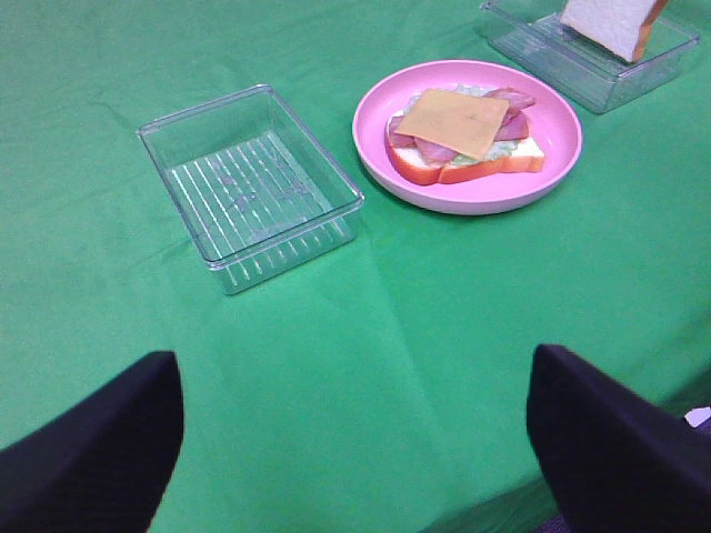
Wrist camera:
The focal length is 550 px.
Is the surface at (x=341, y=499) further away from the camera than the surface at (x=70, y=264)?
no
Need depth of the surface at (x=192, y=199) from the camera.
about 506mm
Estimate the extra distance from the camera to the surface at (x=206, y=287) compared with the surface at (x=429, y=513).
about 112mm
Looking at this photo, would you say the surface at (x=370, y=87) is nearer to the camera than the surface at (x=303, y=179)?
no
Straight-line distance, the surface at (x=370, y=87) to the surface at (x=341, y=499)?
about 433mm
